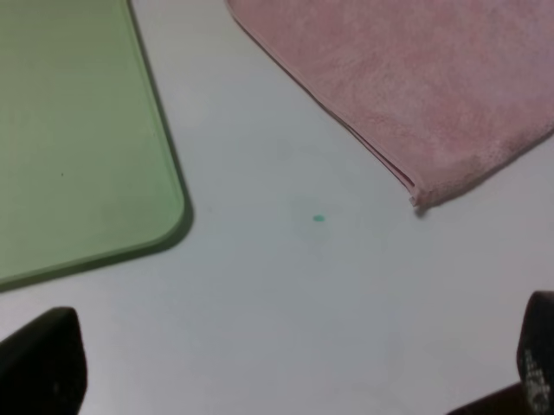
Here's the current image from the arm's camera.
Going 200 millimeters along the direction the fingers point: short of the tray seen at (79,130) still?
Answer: Yes
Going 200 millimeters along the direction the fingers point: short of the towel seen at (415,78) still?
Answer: Yes
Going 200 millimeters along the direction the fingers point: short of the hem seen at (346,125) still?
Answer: Yes
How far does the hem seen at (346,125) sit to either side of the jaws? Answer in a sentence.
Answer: The lateral offset of the hem seen at (346,125) from the gripper fingertips is 57 millimeters right.
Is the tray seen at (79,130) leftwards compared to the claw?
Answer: Yes
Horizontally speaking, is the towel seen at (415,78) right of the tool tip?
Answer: Yes
